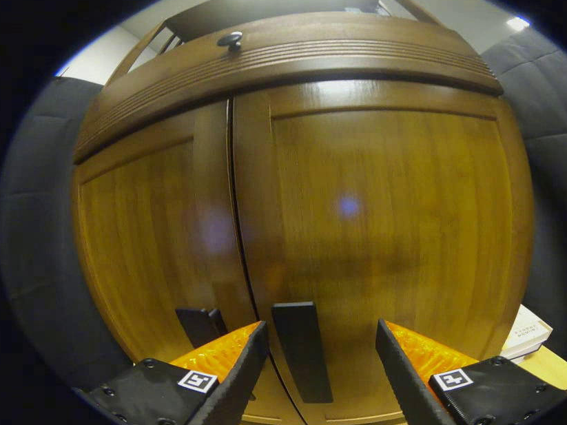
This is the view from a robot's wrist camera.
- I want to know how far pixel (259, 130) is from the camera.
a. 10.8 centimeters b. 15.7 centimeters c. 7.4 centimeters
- b.
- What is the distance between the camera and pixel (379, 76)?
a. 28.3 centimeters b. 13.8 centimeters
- b.
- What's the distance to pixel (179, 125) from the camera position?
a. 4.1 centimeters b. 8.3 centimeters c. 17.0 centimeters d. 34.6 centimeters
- c.
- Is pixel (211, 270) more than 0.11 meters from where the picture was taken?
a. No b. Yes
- b.
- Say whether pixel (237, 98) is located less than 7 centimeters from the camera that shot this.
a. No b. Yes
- a.
